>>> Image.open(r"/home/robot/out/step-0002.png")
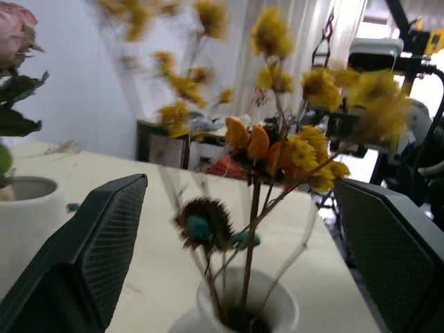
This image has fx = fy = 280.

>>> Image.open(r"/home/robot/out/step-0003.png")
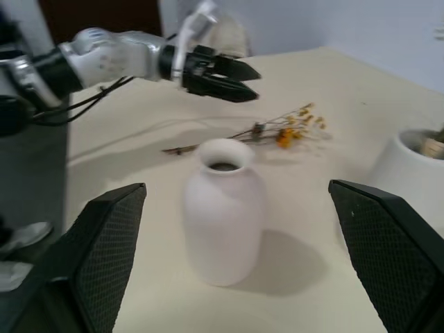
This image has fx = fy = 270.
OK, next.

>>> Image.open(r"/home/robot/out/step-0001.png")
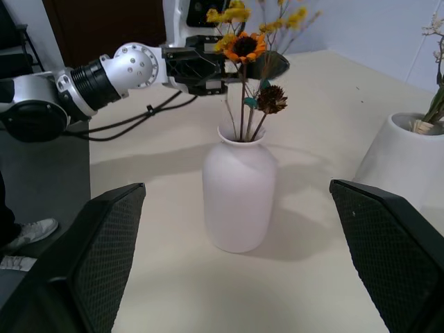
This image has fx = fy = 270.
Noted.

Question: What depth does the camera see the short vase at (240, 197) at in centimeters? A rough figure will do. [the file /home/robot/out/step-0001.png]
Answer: 26cm

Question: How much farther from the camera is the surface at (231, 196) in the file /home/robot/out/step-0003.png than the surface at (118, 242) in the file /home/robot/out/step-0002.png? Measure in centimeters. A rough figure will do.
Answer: 13cm

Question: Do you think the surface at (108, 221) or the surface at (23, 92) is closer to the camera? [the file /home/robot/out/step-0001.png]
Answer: the surface at (108, 221)

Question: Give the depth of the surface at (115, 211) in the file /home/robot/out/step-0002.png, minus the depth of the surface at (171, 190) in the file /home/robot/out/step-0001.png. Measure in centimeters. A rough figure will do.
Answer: -31cm

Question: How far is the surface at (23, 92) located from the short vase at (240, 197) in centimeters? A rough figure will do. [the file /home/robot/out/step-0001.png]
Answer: 26cm

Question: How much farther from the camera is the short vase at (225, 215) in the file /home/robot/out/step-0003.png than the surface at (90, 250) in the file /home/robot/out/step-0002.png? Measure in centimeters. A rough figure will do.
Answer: 15cm

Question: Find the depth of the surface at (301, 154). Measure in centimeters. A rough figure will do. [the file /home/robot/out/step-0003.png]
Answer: 44cm

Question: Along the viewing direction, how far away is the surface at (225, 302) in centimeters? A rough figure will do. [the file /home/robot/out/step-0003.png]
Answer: 26cm

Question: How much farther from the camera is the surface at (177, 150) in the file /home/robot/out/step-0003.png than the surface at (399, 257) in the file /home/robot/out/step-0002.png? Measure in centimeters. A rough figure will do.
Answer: 37cm

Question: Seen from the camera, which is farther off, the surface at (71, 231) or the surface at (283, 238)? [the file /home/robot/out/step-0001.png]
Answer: the surface at (283, 238)

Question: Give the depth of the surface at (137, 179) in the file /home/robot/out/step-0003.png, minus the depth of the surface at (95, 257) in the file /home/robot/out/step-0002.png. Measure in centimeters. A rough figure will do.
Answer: 33cm

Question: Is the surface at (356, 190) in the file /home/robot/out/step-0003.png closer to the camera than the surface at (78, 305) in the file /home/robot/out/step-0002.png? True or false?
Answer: false

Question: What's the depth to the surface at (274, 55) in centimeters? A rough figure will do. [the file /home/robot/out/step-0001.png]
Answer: 23cm

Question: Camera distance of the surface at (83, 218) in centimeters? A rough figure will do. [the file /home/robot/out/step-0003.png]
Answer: 7cm

